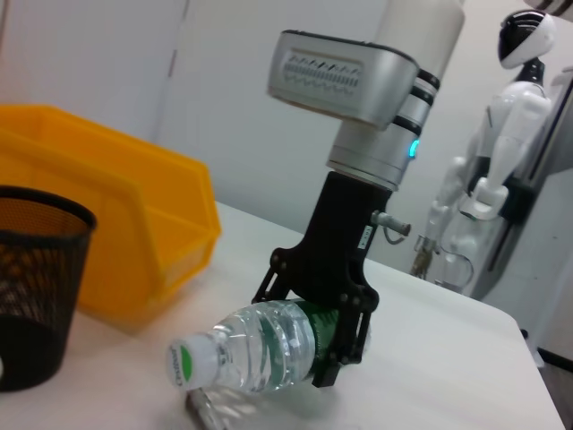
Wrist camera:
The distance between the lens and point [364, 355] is 530 millimetres.
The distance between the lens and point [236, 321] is 348 millimetres.
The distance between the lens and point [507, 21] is 2041 millimetres.
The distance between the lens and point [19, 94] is 544 millimetres.
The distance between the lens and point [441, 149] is 2734 millimetres.
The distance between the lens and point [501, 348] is 665 millimetres.
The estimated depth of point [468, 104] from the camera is 2666 millimetres.
